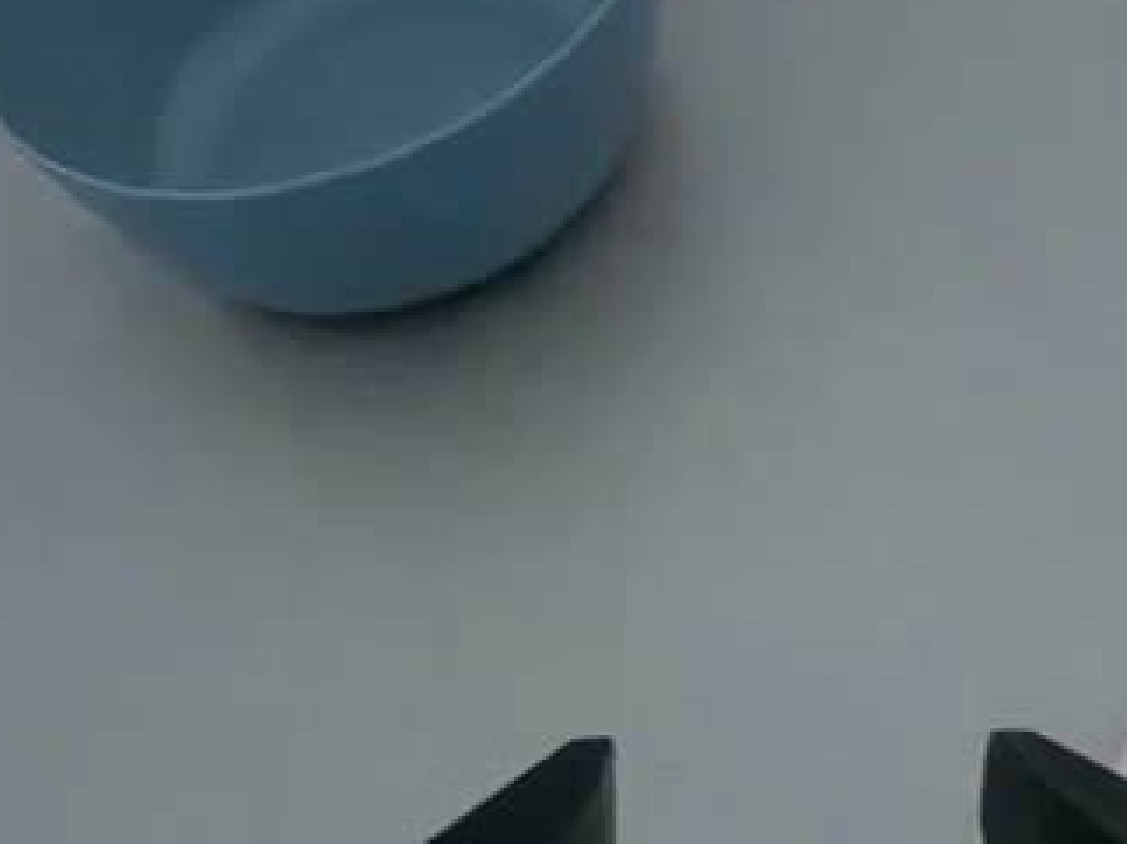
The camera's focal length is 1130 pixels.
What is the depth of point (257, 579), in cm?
25.3
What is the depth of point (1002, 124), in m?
0.281
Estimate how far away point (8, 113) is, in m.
0.251
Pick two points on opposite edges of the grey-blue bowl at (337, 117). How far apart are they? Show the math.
Real size ≈ 14.0 cm
Edges: (12, 131), (635, 131)
Size in pixels = 635 - 12 = 623 px
